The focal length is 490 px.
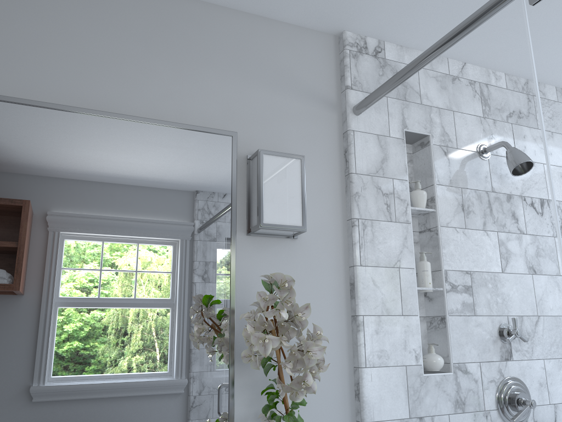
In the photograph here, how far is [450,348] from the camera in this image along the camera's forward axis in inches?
162

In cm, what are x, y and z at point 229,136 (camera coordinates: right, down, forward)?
(-16, -24, 156)

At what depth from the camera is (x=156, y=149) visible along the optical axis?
57.0 inches

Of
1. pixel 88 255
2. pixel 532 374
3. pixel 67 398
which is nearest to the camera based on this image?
pixel 67 398

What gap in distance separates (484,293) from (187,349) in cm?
360

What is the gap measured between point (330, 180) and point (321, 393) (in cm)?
70

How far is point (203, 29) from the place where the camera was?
164cm

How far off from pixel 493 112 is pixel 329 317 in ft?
14.3

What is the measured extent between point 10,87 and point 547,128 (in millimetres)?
4982

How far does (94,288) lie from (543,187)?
4.54 metres

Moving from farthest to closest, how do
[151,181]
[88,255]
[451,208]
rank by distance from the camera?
1. [451,208]
2. [151,181]
3. [88,255]

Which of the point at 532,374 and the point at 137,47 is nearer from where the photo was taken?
the point at 137,47

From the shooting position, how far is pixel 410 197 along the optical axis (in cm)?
523

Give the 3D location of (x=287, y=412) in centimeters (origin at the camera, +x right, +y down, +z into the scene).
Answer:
(2, 53, 127)

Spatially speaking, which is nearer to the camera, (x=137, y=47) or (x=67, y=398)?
(x=67, y=398)

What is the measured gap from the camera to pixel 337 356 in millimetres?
1562

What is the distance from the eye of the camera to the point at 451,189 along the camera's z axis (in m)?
4.96

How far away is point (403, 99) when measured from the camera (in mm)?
5610

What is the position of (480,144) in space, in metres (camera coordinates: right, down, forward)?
(2.07, -0.69, 5.05)

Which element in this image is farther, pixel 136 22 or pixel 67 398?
pixel 136 22

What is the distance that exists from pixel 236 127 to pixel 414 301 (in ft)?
11.2

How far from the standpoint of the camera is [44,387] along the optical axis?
120 centimetres

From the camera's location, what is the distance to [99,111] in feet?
4.60
